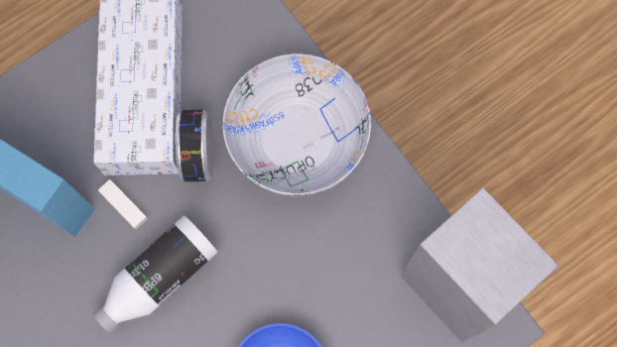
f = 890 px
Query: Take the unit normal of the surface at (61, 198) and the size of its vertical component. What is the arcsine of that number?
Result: 0 deg
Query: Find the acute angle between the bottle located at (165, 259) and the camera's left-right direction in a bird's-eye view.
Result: 43 deg
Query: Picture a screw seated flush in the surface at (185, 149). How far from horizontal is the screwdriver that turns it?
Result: 68 deg
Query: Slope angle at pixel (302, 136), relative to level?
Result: 0 deg
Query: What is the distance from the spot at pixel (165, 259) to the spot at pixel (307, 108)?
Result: 26.2 centimeters
